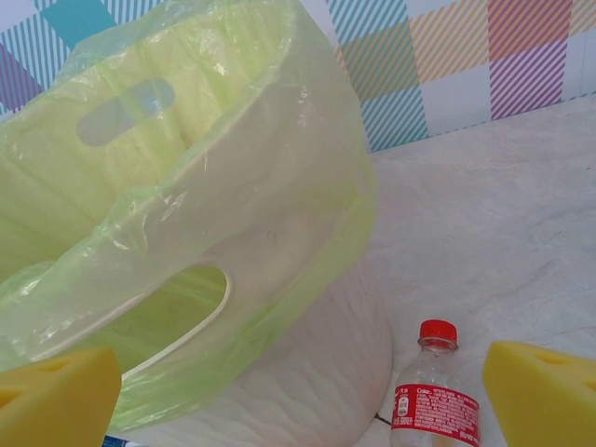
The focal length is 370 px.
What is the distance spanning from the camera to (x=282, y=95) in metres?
0.126

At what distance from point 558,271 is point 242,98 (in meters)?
0.356

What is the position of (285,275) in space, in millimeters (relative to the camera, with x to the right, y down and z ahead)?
(-3, 19, 138)

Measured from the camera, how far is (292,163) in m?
0.127

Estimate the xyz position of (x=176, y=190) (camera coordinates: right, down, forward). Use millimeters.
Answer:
(-34, -10, 107)

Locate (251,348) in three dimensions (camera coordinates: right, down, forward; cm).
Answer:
(-1.6, 4.7, 13.8)

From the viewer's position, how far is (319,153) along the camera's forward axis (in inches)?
5.31

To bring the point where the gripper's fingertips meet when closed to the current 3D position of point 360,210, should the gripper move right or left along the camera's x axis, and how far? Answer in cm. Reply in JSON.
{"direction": "right", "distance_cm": 2.7}

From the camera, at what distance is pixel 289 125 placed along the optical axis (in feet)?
0.411

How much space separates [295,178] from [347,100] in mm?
44

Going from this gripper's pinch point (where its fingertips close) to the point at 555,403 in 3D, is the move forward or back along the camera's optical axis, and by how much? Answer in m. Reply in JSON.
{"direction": "back", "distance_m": 0.024}

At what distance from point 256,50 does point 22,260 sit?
0.229m

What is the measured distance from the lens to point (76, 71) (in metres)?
0.290

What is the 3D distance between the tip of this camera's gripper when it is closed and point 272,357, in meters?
0.094

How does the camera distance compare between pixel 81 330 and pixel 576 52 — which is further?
pixel 576 52

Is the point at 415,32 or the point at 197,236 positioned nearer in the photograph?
the point at 197,236

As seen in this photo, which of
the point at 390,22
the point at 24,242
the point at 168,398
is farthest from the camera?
the point at 390,22

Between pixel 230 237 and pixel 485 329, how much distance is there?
1.006ft

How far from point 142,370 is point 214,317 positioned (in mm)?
32

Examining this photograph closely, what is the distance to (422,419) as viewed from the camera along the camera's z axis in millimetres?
253

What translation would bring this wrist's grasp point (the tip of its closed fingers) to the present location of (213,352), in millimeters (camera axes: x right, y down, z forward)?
(-31, 12, 41)

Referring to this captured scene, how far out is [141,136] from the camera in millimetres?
328

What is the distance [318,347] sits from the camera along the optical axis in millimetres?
210

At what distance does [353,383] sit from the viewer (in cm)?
26.2

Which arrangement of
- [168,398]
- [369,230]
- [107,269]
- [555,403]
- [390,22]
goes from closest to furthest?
[555,403]
[107,269]
[168,398]
[369,230]
[390,22]

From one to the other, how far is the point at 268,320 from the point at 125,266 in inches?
2.28

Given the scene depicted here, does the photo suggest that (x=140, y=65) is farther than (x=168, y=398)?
Yes
